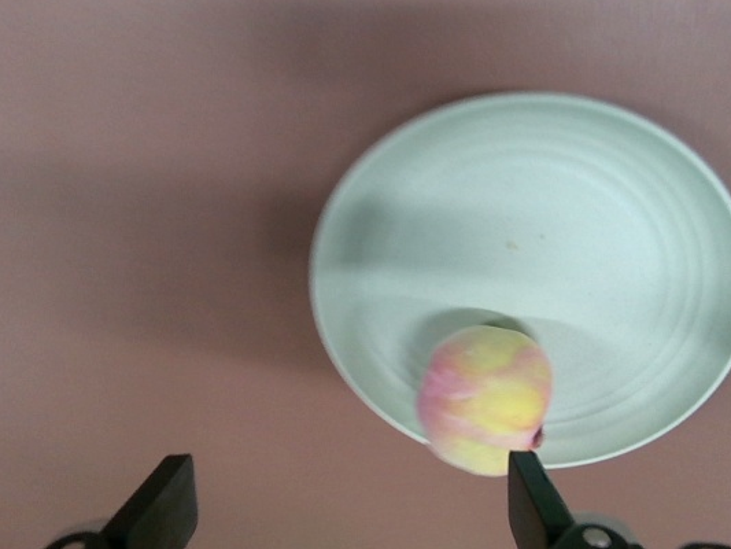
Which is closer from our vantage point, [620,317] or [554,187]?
[554,187]

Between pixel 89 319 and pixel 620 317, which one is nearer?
pixel 620 317

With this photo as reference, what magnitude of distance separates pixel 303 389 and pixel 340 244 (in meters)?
0.124

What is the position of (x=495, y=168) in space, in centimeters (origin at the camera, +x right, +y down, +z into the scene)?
(6.4, -5.2, 25.8)

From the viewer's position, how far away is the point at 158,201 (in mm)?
329

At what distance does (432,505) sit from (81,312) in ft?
0.957

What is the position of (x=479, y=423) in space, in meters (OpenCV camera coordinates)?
(0.054, 0.071, 0.250)

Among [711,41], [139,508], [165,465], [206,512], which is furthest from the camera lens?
[206,512]

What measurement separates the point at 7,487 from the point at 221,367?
12.78 inches

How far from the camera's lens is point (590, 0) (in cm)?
22.0

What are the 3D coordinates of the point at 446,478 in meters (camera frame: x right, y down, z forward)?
(0.057, 0.143, 0.371)

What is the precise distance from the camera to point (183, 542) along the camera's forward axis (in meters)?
0.144

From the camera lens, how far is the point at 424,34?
0.245 metres

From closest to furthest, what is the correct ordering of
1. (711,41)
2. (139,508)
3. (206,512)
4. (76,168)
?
(139,508) → (711,41) → (76,168) → (206,512)

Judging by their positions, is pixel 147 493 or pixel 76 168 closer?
pixel 147 493

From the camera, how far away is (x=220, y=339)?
0.367 meters

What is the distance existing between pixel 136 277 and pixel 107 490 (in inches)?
9.62

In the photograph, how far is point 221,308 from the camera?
0.354 metres

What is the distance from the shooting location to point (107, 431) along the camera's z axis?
449 mm

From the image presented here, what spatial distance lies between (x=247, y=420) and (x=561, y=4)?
0.332 m

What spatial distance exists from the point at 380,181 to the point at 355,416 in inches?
6.82

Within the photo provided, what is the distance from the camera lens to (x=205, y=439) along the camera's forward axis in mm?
420

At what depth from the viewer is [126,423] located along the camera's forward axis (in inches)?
17.17
